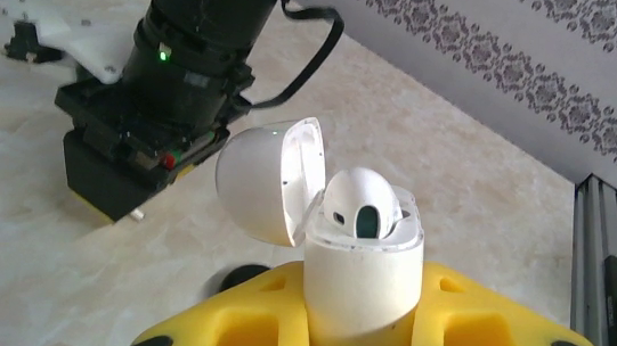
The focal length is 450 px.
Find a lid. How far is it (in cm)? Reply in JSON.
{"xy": [269, 170], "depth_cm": 7.2}
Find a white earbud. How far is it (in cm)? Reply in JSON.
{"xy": [360, 204], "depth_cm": 7.1}
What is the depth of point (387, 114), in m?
0.58
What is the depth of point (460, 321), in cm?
6.9
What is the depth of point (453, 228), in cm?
45.0
